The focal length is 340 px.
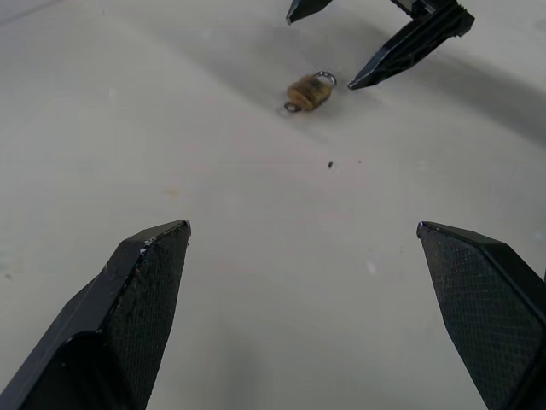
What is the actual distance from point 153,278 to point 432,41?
0.710 ft

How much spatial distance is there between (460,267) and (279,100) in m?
0.17

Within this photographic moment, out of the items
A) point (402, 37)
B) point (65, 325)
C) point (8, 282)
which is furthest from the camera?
point (402, 37)

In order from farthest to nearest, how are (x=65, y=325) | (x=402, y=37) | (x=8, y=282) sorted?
(x=402, y=37) > (x=8, y=282) > (x=65, y=325)

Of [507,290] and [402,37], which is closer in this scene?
[507,290]

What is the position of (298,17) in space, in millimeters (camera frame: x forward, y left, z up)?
(239, -18, 135)

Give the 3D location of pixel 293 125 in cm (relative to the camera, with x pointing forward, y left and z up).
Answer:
(21.5, -1.3, 5.2)

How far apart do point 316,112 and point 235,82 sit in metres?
0.06

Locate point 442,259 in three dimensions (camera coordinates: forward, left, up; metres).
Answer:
(0.089, -0.045, -0.014)

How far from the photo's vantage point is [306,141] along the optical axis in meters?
0.21

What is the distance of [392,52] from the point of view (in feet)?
0.66

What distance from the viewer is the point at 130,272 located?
66 mm

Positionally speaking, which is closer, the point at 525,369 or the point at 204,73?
the point at 525,369

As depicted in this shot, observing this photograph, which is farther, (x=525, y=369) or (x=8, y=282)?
(x=8, y=282)

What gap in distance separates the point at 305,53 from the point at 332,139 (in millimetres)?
80

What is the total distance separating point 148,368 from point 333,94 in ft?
0.69

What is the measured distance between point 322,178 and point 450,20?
12.3 centimetres

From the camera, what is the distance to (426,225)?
101mm

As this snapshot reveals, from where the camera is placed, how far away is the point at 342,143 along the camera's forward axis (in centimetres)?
21.5

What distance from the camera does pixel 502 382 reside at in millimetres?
65

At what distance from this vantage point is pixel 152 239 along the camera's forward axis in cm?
7.6

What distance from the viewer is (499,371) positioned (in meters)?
0.07

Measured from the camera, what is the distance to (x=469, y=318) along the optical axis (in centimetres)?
7.6
